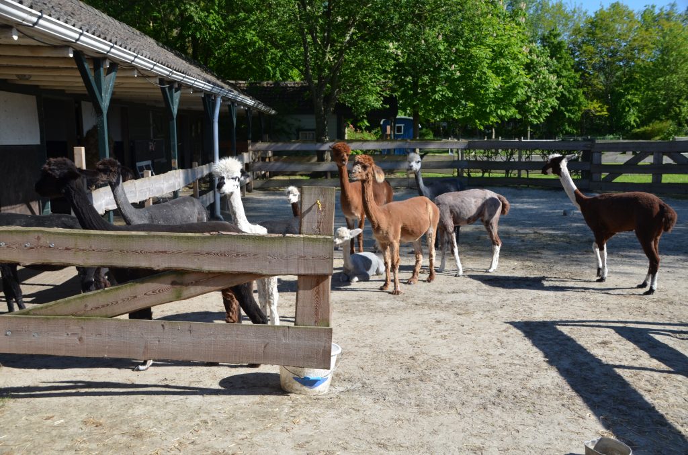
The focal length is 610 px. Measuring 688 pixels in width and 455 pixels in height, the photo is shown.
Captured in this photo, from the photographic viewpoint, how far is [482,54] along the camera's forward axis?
80.8 feet

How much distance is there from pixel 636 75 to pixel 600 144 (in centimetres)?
3027

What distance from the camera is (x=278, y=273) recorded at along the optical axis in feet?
11.6

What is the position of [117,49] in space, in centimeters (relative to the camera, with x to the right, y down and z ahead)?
(-258, -203, 691)

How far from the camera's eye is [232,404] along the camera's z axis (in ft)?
13.3

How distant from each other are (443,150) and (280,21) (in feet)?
82.4

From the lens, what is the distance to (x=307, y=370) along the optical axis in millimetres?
4230

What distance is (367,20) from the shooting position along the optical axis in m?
20.5

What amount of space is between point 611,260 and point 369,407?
693cm

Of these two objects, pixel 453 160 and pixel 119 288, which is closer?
pixel 119 288

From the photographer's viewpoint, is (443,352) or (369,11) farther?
(369,11)

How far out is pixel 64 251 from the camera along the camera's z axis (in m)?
3.53

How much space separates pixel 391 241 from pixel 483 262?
8.37ft

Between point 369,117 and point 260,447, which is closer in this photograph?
point 260,447

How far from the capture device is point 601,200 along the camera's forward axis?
827 cm

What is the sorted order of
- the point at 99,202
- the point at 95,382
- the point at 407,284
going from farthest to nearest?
the point at 407,284 > the point at 99,202 > the point at 95,382

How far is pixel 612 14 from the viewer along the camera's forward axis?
1943 inches

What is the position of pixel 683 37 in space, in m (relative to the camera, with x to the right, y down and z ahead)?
(25.56, -14.28, 45.72)

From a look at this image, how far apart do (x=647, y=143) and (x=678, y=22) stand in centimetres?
4312

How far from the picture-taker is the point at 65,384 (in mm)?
4539

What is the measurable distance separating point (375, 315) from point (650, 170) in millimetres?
14605

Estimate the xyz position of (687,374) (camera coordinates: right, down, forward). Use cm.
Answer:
(275, 118, 486)

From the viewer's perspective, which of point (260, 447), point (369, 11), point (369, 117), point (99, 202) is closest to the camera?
point (260, 447)
